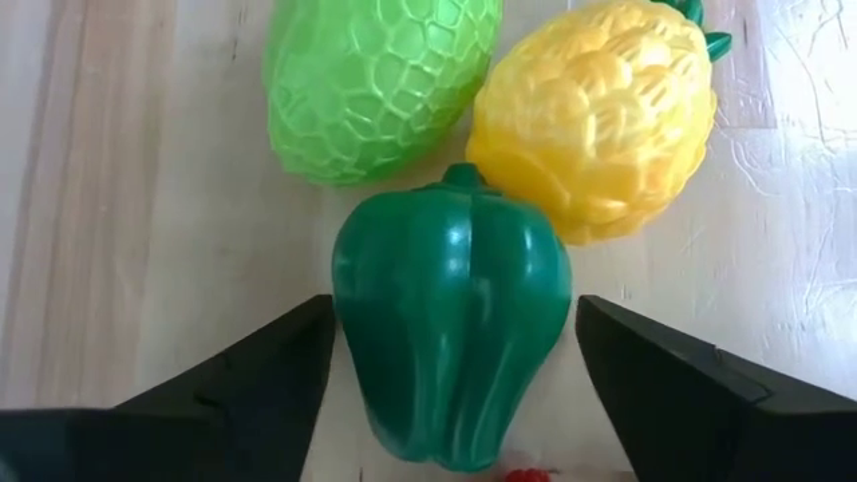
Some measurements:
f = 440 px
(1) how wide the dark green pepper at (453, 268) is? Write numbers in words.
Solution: Four centimetres.
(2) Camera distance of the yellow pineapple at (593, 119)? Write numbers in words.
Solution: Seven centimetres.
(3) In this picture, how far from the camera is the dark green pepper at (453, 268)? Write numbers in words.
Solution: Seven centimetres.
